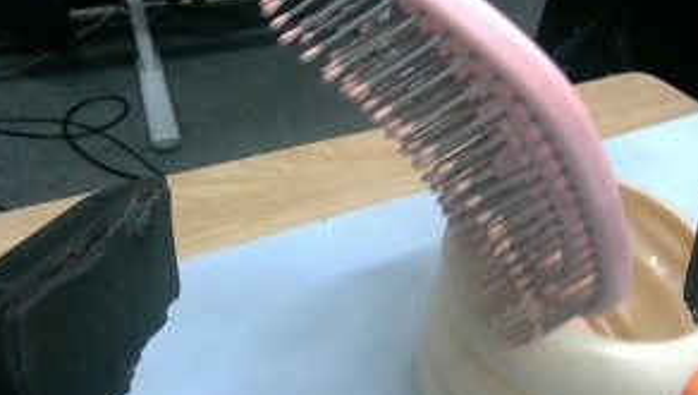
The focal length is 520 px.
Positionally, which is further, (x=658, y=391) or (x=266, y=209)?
(x=266, y=209)

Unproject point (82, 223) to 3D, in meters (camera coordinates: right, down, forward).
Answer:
(-0.036, 0.003, 0.072)

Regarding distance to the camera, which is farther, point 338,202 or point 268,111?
point 268,111

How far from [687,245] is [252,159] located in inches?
11.17

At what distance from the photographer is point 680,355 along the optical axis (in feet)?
0.469

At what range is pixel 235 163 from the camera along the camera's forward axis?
0.379 meters

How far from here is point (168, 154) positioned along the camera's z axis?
1.346 metres

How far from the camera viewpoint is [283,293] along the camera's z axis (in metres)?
0.272

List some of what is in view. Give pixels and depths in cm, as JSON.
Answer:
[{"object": "cream holder", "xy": [558, 369], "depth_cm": 14.8}, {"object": "pink vented hairbrush", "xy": [498, 118], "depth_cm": 8.7}]

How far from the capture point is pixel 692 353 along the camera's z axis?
144 millimetres

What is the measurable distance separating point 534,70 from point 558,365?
0.101m

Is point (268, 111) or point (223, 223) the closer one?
point (223, 223)

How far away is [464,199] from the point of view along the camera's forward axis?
0.320ft

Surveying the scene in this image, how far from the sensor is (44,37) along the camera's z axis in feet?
4.591

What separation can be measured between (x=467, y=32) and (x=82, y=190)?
132.0cm

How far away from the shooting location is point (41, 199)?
121.1 cm

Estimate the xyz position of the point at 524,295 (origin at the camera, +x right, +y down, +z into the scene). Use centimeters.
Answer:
(3.9, 2.2, 11.5)

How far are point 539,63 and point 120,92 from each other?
1.634 m
